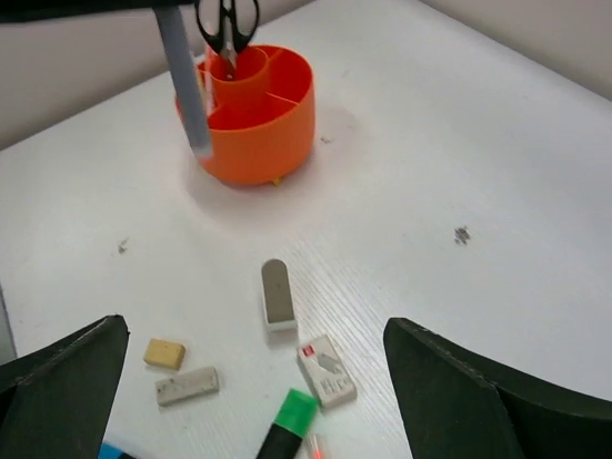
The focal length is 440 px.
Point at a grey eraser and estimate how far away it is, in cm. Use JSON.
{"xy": [201, 382], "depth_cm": 37.6}
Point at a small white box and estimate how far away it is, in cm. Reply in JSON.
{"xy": [324, 371], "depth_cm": 35.8}
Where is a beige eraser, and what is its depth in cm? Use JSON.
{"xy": [166, 355], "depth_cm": 39.4}
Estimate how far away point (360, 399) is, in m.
0.36
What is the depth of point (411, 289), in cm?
40.3
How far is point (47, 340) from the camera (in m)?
0.44
